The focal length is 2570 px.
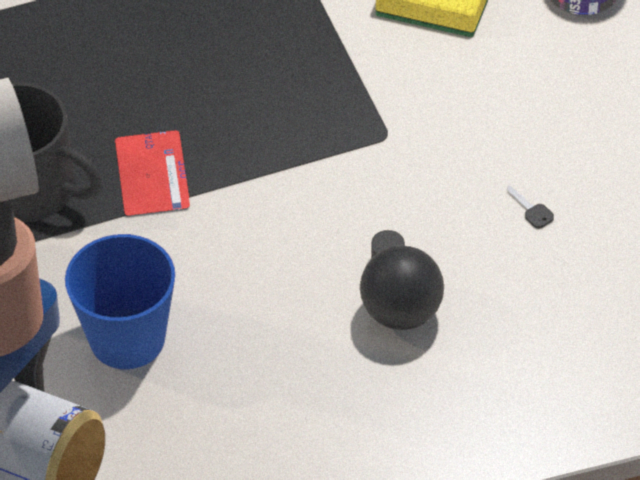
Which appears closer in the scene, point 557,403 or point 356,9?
point 557,403

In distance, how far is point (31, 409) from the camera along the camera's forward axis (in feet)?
5.16

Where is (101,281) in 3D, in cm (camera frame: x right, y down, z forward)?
(-17.2, 3.3, 202.4)

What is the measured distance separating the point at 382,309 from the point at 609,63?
14.24 inches

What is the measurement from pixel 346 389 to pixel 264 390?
6.4 centimetres

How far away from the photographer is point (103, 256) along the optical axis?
6.596 feet

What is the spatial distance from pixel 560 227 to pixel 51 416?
0.66 metres

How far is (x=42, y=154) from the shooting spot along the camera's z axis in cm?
205.9

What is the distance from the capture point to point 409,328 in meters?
2.02

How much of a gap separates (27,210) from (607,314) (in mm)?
478

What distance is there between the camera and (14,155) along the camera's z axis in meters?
1.44

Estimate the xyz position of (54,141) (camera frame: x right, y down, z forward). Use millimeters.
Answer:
(-213, -79, 2062)

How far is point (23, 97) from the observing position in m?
2.11

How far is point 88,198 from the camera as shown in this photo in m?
2.10

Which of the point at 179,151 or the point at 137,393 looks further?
the point at 179,151

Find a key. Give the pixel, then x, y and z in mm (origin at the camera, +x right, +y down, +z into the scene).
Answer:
(533, 211), at (175, -23, 2111)

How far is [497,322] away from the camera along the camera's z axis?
6.704 ft

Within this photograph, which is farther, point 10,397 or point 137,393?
point 137,393

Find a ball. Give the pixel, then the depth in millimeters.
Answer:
[401,287], 1991 millimeters
